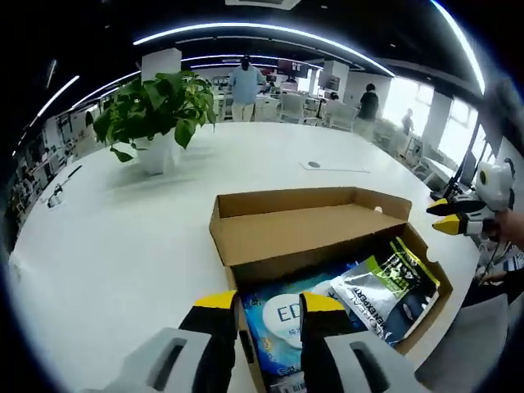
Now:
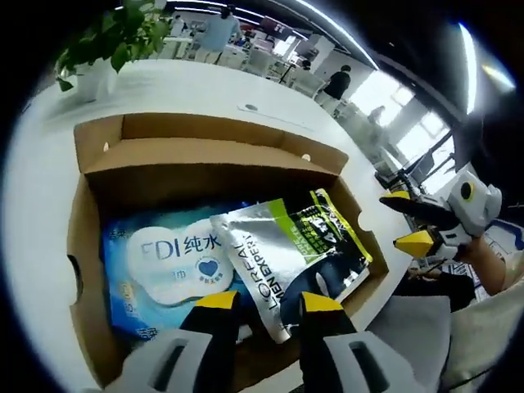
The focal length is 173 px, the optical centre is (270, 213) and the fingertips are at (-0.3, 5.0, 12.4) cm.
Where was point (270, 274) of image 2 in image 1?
[375, 312]
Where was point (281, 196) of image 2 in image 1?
[371, 253]
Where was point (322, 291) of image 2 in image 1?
[408, 315]
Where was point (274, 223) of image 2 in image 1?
[371, 276]
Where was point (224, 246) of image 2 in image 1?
[342, 299]
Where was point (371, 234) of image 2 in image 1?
[437, 264]
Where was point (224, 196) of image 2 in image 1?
[333, 262]
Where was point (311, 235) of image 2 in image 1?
[396, 277]
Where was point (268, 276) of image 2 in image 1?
[374, 313]
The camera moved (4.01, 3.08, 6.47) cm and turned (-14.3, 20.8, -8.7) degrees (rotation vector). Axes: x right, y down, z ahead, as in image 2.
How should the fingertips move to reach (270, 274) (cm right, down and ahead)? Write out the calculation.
Match in image 1: (375, 312)
Lens distortion: too large to triangulate
Depth ≈ 13.1 cm
Right of the camera ≈ 0.0 cm
Down from the camera ≈ 4.8 cm
From the fingertips = (right, down, depth) - fingertips = (0.0, 4.8, 13.1) - (-0.3, 5.0, 12.4) = (0.3, -0.2, 0.7) cm
Between the fingers? maybe
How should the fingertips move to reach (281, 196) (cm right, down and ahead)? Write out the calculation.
Match in image 1: (371, 253)
Lens distortion: too large to triangulate
Depth ≈ 21.1 cm
Right of the camera = (x - centre x) · depth / focal length = (281 - 270) · 21.1 / 173 = 1.3 cm
Down from the camera = (y - centre y) · depth / focal length = (196 - 213) · 21.1 / 173 = -2.1 cm
From the fingertips = (right, down, depth) - fingertips = (1.3, -2.1, 21.1) - (-0.3, 5.0, 12.4) = (1.6, -7.1, 8.7) cm
Between the fingers? no
